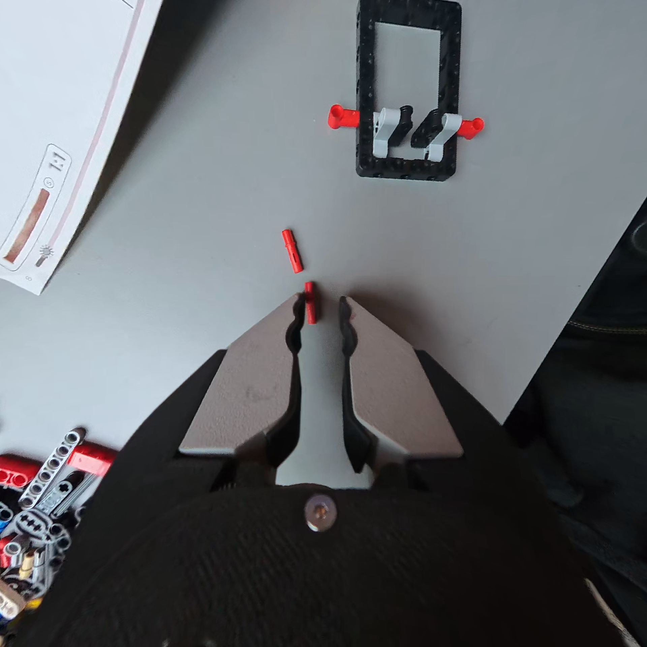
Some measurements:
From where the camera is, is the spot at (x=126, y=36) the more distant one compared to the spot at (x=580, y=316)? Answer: No
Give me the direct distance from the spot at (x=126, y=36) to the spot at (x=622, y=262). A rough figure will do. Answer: 30cm
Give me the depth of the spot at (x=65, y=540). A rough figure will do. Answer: I'd say 14cm.
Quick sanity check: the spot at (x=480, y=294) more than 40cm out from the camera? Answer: No
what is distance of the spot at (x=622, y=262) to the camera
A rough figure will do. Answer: 18cm, roughly.
